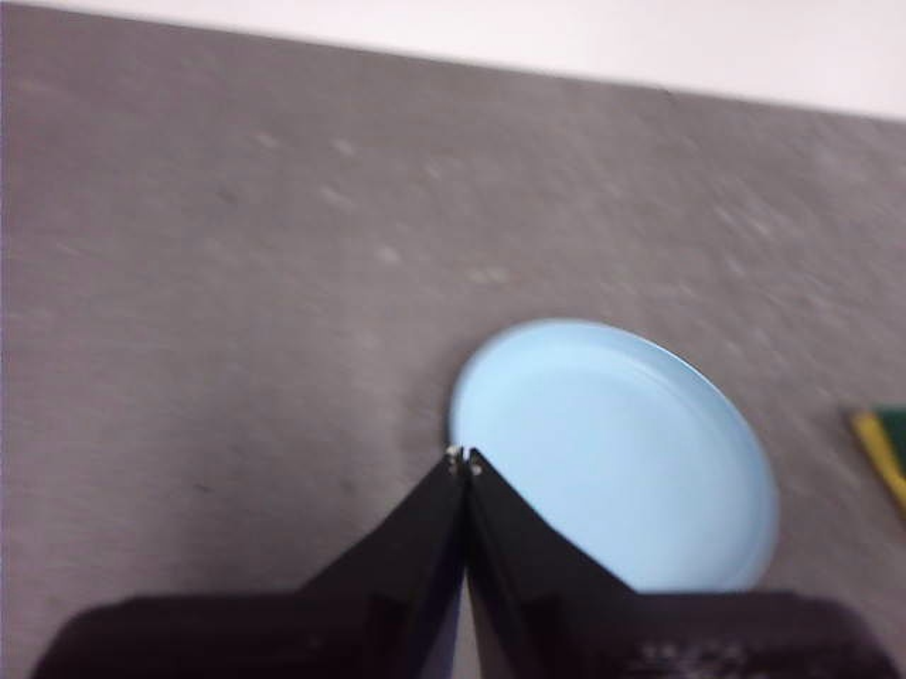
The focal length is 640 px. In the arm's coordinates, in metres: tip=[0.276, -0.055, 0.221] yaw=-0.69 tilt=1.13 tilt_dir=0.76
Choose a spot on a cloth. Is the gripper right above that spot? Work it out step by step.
Cloth: at (885, 446)
Where the gripper would land: below the picture
Gap right in the picture ≈ 0.345 m
Gap up in the picture ≈ 0.180 m
Picture right, in the arm's axes = (cos(yaw), sin(yaw)) = (cos(-0.69), sin(-0.69)) = (0.771, -0.637)
Picture up, in the arm's axes = (-sin(yaw), cos(yaw)) = (0.637, 0.771)
Move = gap right × picture right + gap up × picture up = 0.345 × (0.771, -0.637) + 0.180 × (0.637, 0.771) = (0.381, -0.081) m
Target = tip + move = (0.276, -0.055) + (0.381, -0.081) = (0.657, -0.136) m
Distance to move = √(0.381² + (-0.081)²) = 0.390 m
Lined up (within 0.02 m)? 0.390 ≥ 0.02, so no
